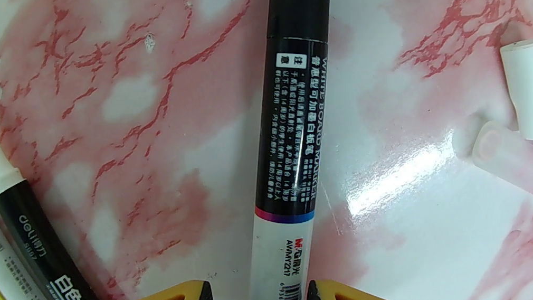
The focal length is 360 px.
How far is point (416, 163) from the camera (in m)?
0.099
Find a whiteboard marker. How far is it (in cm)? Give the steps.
Location: (287, 164)
Edges: (259, 138), (321, 143)
Size in the image = √((321 - 259)² + (143 - 138)²) = 62 px
Actual size ≈ 1.5 cm
Depth = focal length × actual size / size in the image = 360 × 1.5 / 62 = 8.7 cm
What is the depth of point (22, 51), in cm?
9.3
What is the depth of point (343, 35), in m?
0.094
